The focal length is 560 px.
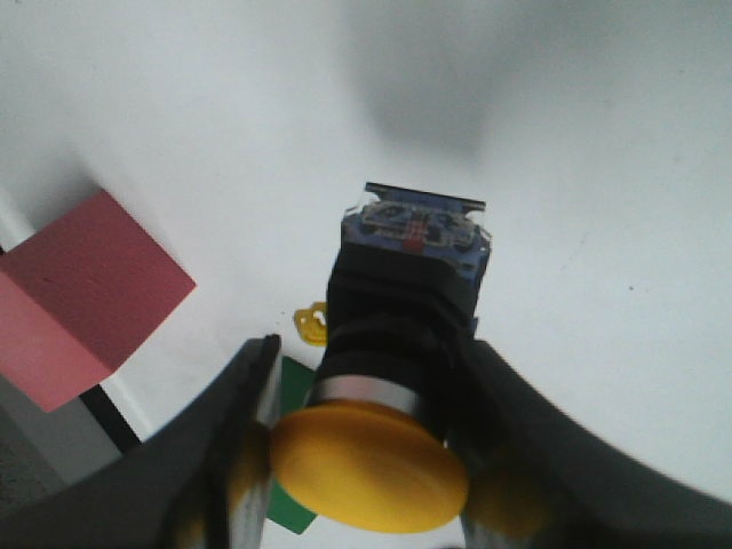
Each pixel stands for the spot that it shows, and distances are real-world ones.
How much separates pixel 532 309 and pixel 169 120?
157mm

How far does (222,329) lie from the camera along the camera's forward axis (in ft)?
0.907

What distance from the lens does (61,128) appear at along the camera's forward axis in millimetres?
238

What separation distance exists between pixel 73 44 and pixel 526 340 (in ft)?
0.681

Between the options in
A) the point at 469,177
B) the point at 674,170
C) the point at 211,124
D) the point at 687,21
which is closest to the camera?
the point at 687,21

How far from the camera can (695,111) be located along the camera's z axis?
0.158 metres

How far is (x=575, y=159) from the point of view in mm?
176

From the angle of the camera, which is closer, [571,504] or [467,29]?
[571,504]

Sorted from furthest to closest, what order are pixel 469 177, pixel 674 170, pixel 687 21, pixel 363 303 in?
pixel 469 177
pixel 674 170
pixel 687 21
pixel 363 303

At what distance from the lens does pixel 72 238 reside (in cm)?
22.7

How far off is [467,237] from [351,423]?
0.056 meters

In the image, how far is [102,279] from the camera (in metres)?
0.229

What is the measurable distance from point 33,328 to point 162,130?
90mm

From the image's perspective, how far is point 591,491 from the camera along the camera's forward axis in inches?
2.55

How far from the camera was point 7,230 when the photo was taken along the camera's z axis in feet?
0.928

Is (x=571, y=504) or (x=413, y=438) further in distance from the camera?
(x=413, y=438)

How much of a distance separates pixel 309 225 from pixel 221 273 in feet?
0.187

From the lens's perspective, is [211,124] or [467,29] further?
[211,124]

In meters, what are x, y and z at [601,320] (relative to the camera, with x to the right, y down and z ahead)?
(0.085, 0.026, 0.205)

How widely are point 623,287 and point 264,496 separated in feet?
0.468

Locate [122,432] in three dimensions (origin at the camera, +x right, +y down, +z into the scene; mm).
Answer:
(-155, 117, 359)

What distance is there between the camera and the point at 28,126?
0.243 meters

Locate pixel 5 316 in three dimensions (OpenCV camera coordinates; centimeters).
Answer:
(-13.9, 2.6, 21.7)
